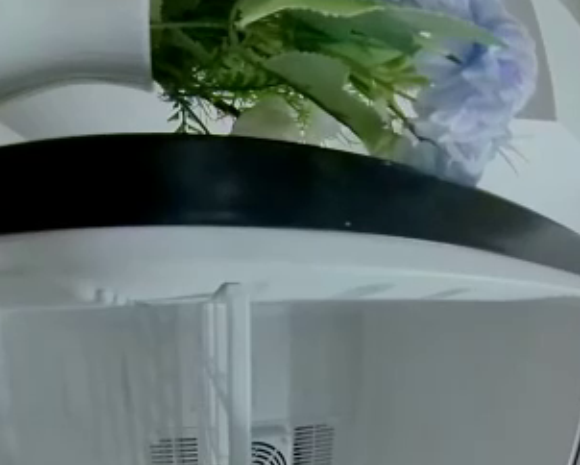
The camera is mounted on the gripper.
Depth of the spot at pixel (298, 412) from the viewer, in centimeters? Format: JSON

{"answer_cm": 24.9}

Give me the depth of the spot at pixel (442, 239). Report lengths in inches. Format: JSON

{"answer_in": 2.9}

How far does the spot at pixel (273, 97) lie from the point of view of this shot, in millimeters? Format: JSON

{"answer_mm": 143}

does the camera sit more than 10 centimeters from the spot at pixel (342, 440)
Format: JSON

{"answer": true}

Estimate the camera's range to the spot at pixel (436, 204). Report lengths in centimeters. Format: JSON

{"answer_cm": 7.6}

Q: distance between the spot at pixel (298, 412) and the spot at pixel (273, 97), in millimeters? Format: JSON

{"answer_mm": 262}

